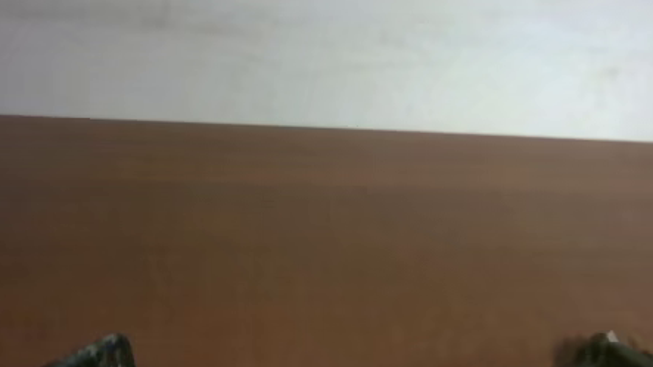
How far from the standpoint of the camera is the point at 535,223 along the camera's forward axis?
0.455 metres

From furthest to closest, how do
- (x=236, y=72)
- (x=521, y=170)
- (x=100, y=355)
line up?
(x=236, y=72), (x=521, y=170), (x=100, y=355)

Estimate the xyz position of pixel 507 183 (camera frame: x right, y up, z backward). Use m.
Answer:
(0.206, 0.000, -0.525)

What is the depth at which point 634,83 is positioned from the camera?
60.2 centimetres

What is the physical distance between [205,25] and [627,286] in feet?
1.671

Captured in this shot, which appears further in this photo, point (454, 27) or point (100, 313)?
point (454, 27)

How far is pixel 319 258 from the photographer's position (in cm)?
39.9

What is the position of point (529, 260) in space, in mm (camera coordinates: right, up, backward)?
(180, -68, -406)

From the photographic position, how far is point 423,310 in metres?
0.349

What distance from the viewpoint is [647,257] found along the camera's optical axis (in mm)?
413

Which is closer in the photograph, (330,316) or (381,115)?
(330,316)

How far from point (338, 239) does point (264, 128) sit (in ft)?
0.800

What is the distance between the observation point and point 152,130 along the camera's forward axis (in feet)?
1.973

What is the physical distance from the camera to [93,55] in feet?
1.910

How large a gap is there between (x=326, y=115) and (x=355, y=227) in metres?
0.224

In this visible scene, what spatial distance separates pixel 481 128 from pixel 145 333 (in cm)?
48.4

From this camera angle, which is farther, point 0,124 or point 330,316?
point 0,124

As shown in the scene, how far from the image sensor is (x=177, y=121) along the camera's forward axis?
62.4 cm

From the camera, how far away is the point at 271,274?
37.9 centimetres

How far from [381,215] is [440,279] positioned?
0.324ft

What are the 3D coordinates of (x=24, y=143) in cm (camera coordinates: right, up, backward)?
(-32.8, 4.3, -55.5)

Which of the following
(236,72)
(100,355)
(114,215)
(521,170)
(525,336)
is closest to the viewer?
(100,355)

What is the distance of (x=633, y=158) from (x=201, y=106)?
56.4cm
